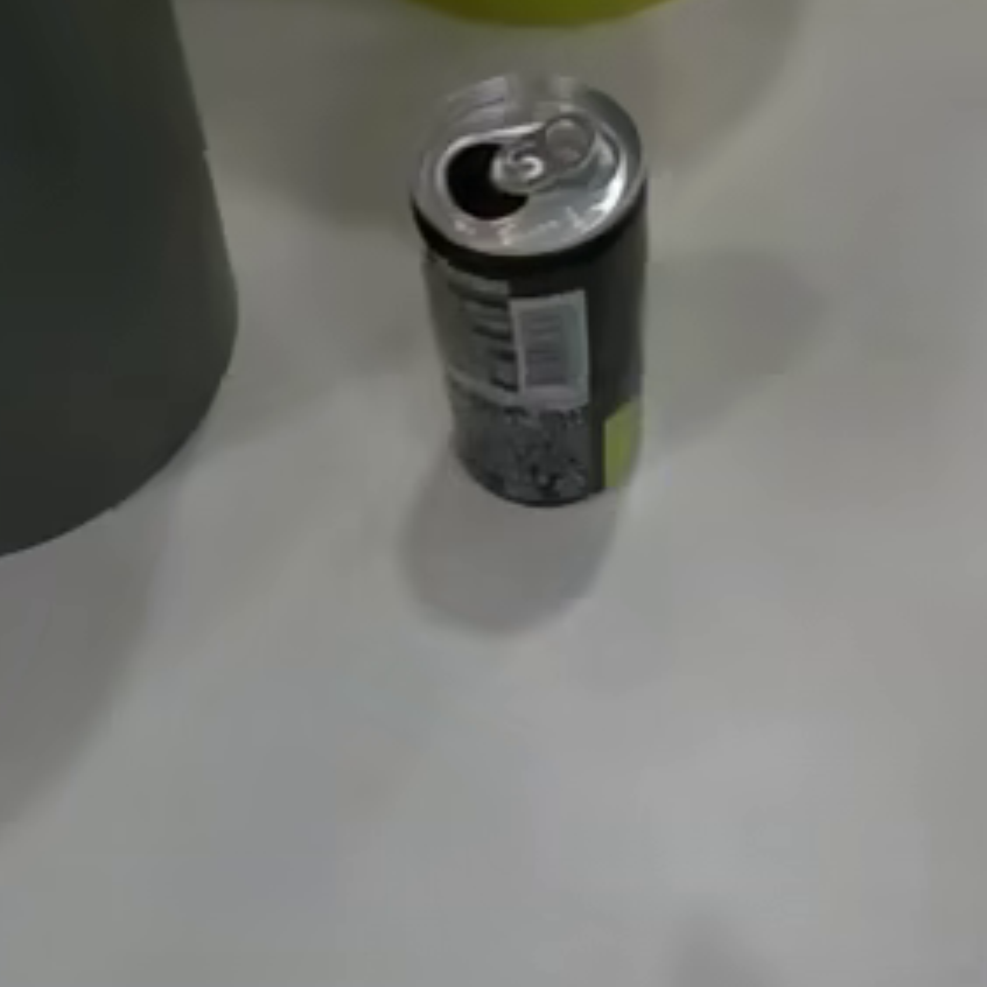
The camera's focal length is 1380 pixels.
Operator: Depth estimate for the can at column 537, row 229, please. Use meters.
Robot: Roughly 0.291 m from the viewpoint.
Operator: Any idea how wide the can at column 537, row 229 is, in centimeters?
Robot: Just about 4.8 cm.
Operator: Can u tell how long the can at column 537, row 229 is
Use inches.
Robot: Best guess, 4.3 in.
